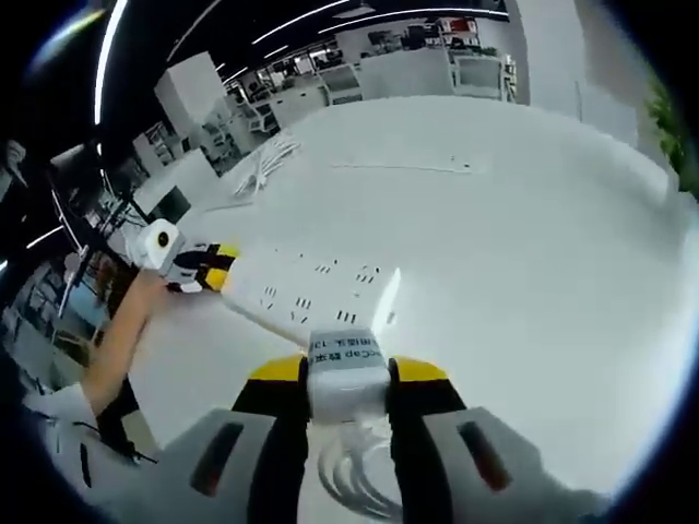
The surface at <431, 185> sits 31.0 cm from the camera.
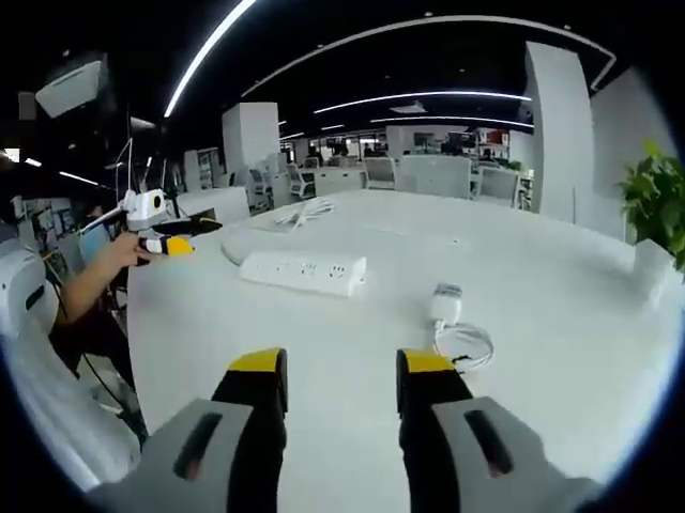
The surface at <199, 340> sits 23.3 cm from the camera.
